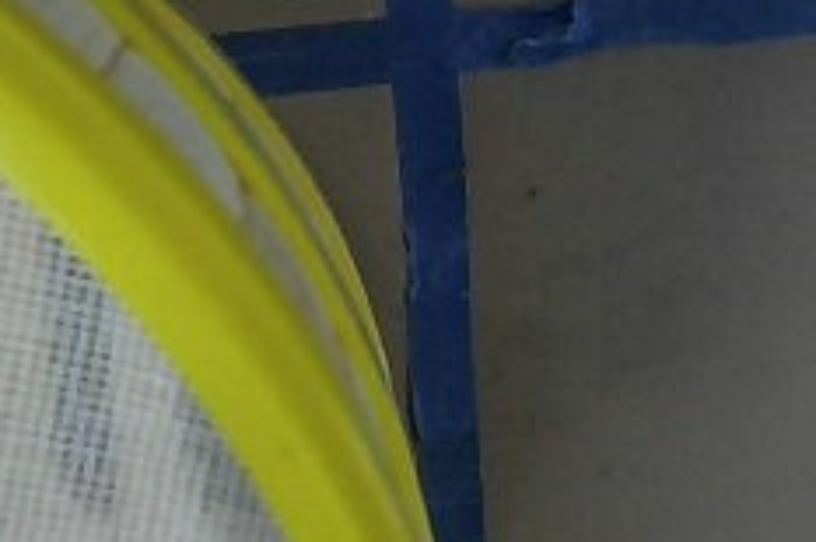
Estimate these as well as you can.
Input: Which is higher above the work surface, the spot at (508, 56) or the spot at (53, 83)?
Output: The spot at (53, 83).
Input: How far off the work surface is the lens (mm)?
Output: 242 mm.
